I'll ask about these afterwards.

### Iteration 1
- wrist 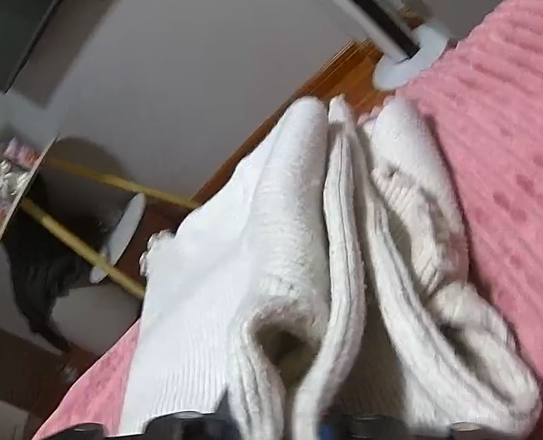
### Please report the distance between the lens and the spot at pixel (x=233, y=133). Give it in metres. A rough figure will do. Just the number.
1.7

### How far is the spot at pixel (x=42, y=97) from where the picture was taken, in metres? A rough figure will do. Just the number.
1.6

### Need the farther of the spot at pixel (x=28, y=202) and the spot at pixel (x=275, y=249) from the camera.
spot at pixel (x=28, y=202)


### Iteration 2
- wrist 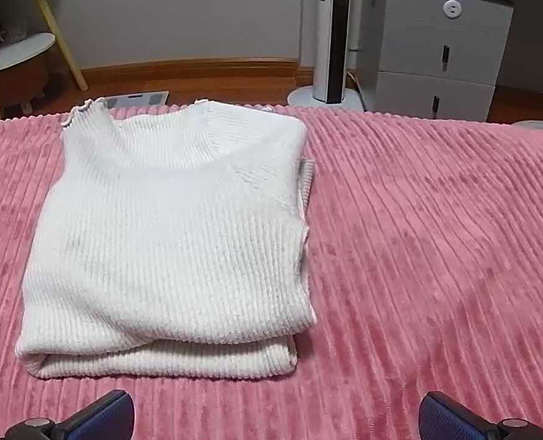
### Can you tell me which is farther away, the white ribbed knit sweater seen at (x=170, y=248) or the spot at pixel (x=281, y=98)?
spot at pixel (x=281, y=98)

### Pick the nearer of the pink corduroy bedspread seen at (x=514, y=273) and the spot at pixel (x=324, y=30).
pink corduroy bedspread seen at (x=514, y=273)

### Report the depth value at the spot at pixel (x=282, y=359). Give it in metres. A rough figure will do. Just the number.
0.2

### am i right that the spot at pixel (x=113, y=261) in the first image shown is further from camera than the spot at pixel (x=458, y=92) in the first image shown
Yes

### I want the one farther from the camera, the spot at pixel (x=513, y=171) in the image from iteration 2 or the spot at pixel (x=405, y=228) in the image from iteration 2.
spot at pixel (x=513, y=171) in the image from iteration 2

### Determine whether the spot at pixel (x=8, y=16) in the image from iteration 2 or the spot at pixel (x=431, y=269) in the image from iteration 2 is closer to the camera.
spot at pixel (x=431, y=269) in the image from iteration 2

